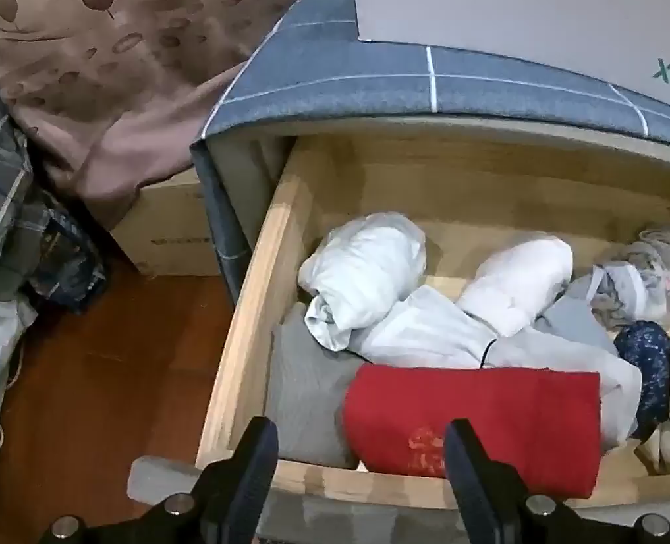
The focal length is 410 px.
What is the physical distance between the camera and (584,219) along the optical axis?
0.32 meters

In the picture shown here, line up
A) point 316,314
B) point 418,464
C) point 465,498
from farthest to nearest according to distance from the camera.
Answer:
point 316,314 > point 418,464 > point 465,498

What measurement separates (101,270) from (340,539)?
824mm

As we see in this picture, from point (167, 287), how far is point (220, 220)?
21.03 inches

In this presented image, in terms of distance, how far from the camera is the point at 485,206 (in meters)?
0.34

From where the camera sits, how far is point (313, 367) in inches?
8.90

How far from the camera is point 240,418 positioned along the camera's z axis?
192mm

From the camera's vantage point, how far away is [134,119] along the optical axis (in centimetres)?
59.7

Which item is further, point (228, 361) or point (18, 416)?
point (18, 416)

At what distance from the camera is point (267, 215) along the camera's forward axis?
0.847 feet

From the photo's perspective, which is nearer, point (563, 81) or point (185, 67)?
point (563, 81)

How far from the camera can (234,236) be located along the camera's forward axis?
0.30m

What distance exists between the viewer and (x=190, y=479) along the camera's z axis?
0.13m

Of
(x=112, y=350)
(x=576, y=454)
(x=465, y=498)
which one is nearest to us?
(x=465, y=498)

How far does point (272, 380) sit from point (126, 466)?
20.43 inches

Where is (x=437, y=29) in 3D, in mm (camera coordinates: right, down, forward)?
(63, -161, 226)

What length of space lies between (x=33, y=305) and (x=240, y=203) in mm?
741

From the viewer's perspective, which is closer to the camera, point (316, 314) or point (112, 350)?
point (316, 314)

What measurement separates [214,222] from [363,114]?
14.0cm

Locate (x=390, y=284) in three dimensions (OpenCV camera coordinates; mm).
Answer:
(33, 7, 244)

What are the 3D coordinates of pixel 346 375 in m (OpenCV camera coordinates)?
(0.006, 0.059, 0.226)

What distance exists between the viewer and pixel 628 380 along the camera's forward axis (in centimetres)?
16.6

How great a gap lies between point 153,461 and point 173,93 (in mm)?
624
